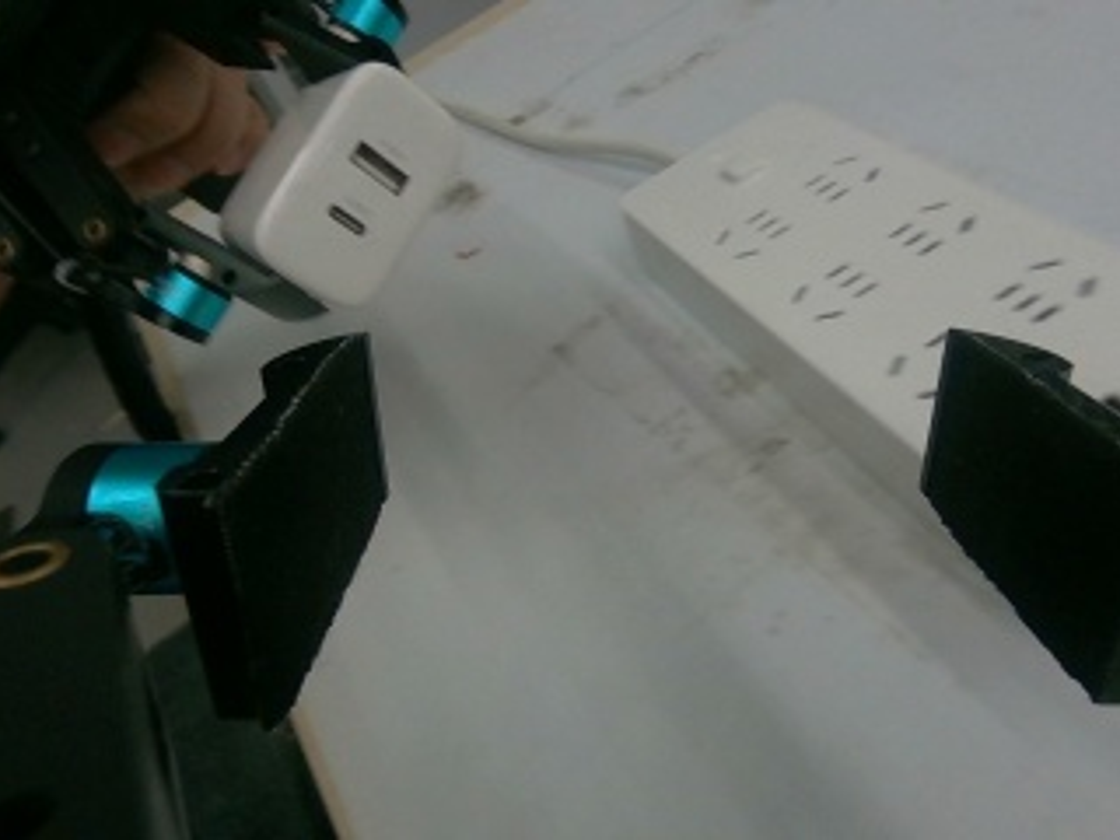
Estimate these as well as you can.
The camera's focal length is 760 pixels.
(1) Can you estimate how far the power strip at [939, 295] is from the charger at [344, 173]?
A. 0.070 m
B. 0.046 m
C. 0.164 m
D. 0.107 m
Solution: C
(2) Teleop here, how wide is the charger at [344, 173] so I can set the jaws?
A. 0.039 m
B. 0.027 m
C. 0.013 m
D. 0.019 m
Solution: A
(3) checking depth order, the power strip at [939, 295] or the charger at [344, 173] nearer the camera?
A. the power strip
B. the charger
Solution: B
